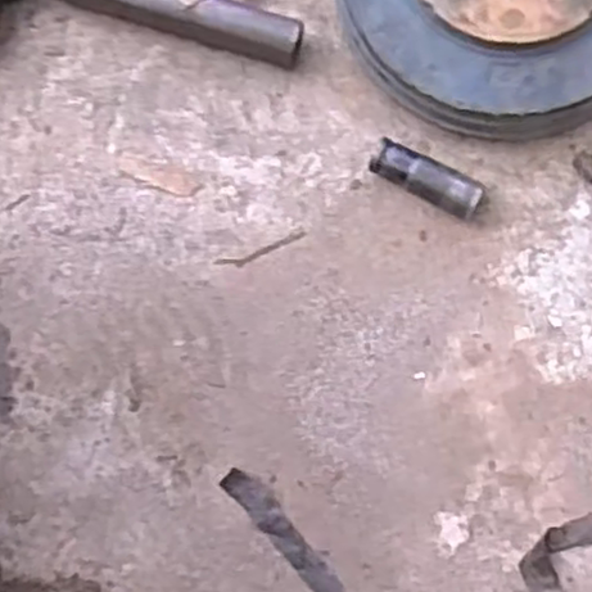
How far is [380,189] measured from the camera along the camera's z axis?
0.62 meters

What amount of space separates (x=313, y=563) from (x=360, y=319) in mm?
168

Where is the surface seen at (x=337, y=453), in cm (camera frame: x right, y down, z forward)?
(2.8, 10.8, 61.0)

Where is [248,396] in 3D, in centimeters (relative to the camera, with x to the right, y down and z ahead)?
(-3.2, 6.9, 62.0)

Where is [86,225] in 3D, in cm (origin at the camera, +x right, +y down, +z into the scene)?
(-14.7, -5.0, 64.3)

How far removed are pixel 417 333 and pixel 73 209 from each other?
258 mm

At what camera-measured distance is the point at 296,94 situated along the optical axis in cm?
63.7

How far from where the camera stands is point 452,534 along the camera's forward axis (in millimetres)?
597

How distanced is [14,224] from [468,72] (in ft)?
1.09

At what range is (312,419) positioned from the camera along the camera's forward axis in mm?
615

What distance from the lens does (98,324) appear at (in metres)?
0.64

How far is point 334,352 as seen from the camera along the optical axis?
2.023ft

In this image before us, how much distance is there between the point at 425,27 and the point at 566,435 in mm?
286

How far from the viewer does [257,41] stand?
61.6 cm

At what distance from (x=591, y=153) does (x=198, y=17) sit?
0.28 metres

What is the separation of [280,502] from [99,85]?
320 millimetres

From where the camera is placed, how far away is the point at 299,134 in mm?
634

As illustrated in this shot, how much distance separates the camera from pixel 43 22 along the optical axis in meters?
0.66
